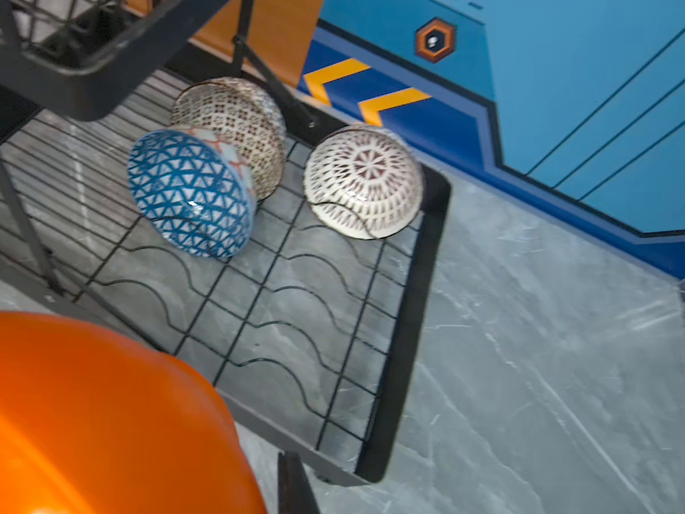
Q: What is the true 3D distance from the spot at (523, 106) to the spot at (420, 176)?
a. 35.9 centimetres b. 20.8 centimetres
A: b
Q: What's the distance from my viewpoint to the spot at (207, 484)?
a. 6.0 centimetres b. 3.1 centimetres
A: a
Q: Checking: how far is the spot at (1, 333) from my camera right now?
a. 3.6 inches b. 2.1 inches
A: b
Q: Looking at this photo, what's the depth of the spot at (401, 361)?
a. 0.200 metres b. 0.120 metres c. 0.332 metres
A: c
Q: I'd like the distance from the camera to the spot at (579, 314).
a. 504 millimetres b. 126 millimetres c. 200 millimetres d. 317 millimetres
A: a
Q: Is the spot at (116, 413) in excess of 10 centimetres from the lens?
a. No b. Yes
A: a
